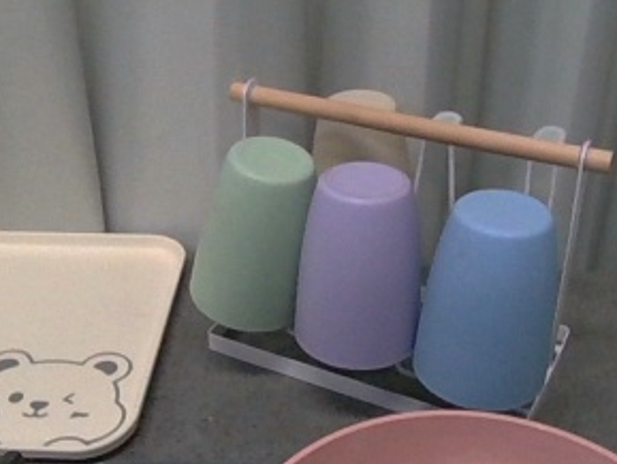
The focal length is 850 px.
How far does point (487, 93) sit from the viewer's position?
0.701 meters

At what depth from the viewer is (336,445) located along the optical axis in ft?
1.248

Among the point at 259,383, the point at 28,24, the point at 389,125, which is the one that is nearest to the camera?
the point at 389,125

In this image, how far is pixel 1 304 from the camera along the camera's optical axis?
2.152 feet

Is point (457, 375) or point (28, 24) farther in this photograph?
point (28, 24)

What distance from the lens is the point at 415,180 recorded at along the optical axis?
1.870ft

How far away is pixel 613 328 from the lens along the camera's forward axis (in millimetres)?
650

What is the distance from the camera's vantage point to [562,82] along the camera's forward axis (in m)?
0.659

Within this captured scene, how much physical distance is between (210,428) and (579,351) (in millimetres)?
276

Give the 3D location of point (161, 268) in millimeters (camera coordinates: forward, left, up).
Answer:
(709, 123, -31)

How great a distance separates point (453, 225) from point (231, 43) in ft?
0.871

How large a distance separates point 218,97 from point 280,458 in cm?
28.9

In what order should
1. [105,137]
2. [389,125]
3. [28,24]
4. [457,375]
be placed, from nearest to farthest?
[457,375] < [389,125] < [28,24] < [105,137]

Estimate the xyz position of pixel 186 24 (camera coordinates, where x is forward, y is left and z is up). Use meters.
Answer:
(0.641, 0.091, 0.153)

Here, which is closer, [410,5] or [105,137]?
[410,5]

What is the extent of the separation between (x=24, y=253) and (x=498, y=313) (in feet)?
1.460

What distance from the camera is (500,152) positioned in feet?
1.662

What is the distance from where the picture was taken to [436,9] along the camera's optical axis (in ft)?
2.086

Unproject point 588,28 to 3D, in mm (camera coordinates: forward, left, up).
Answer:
(633, -204, 147)

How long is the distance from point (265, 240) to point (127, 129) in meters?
0.241

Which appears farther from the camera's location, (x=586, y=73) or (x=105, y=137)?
(x=105, y=137)

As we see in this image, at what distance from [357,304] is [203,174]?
0.257 m

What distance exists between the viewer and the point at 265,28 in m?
0.643
